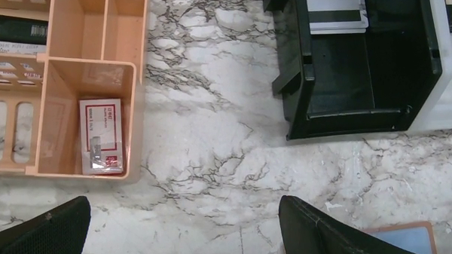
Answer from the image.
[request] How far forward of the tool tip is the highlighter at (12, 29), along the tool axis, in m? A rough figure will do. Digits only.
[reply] 0.20
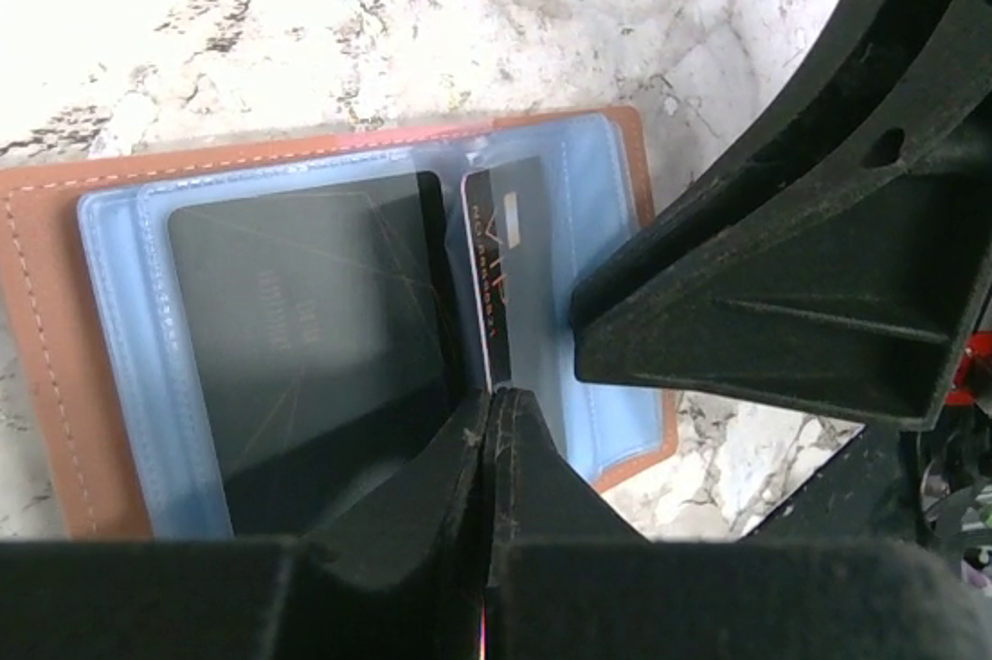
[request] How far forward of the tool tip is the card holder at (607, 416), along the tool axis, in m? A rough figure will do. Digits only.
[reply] 0.03
